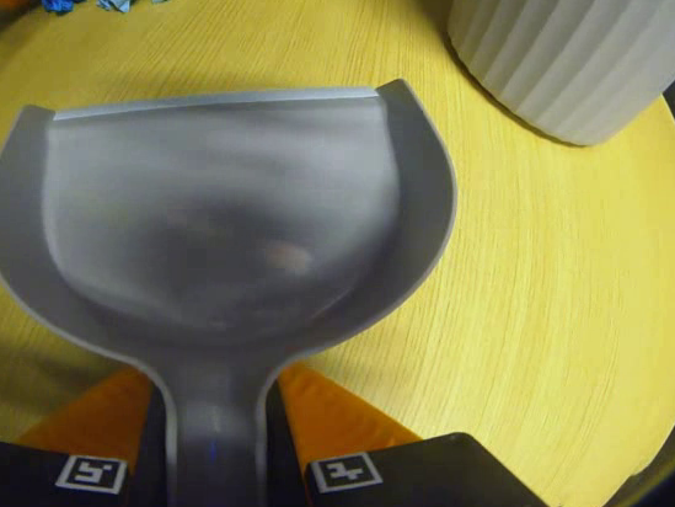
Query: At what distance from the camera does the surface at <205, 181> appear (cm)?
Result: 17 cm
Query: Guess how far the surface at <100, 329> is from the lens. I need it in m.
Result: 0.13 m
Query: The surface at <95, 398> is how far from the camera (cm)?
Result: 10 cm
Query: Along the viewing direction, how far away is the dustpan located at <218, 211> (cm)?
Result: 17 cm
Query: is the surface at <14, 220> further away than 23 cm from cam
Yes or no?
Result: no
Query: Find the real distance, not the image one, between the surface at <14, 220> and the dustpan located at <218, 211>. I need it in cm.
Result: 9 cm
